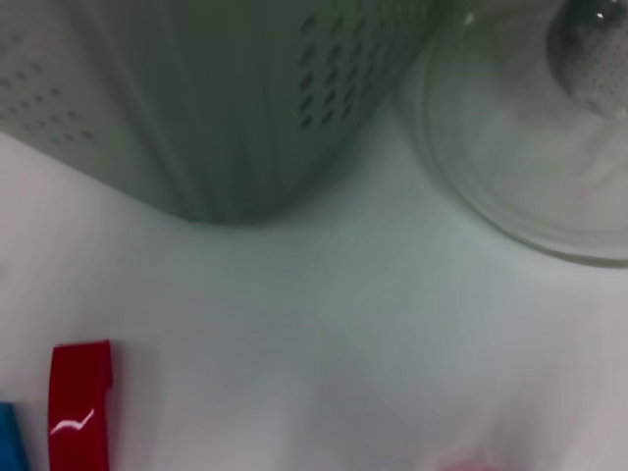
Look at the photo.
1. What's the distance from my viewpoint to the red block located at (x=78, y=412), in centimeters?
18.5 cm
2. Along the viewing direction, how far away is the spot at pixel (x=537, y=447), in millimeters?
195 mm
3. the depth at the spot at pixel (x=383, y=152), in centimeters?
22.9 cm
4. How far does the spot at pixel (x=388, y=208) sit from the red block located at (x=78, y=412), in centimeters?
12.4 cm
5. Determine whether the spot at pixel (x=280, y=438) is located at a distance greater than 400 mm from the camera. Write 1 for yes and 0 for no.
0
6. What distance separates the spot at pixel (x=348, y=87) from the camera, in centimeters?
17.6 cm
